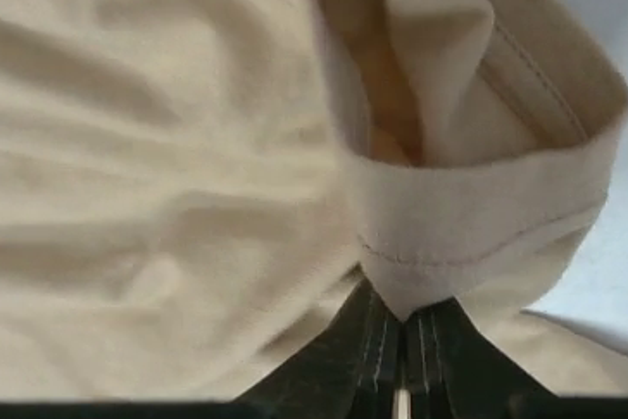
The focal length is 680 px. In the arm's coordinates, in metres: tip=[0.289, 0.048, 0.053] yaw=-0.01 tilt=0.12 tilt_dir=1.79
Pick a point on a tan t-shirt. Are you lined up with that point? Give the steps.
Tan t-shirt: pixel (62, 126)
Where the gripper would land: (399, 141)
Gap right in the image ≈ -0.090 m
Gap up in the image ≈ 0.005 m
Image right, in the arm's axes = (cos(yaw), sin(yaw)) = (cos(-0.01), sin(-0.01)) = (1.000, -0.010)
Image up, in the arm's axes = (-sin(yaw), cos(yaw)) = (0.010, 1.000)
Move = gap right · image right + gap up · image up = -0.090 · (1.000, -0.010) + 0.005 · (0.010, 1.000) = (-0.090, 0.006) m
Target = tip + move = (0.289, 0.048) + (-0.090, 0.006) = (0.199, 0.054) m
Length of the move = √((-0.090)² + 0.006²) = 0.090 m
Lined up (within 0.02 m)? 0.090 ≥ 0.02, so no
